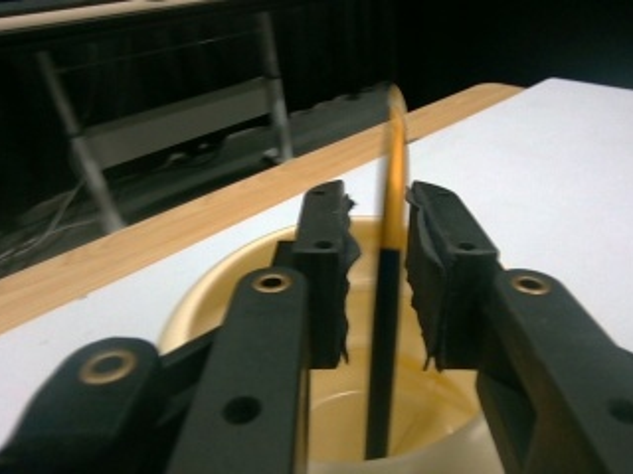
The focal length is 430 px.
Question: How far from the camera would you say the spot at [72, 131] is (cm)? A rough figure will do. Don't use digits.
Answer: One hundred forty-one centimetres

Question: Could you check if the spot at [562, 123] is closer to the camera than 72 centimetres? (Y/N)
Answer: Y

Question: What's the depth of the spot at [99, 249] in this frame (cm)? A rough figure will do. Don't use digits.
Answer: Thirty-six centimetres

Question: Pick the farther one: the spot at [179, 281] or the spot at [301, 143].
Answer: The spot at [301, 143]

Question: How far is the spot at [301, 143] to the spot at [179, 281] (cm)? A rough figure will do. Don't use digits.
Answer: One hundred eighty-nine centimetres

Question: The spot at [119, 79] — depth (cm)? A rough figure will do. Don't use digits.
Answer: One hundred fifty-four centimetres

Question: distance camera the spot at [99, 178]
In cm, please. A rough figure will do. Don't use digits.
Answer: One hundred fifty centimetres

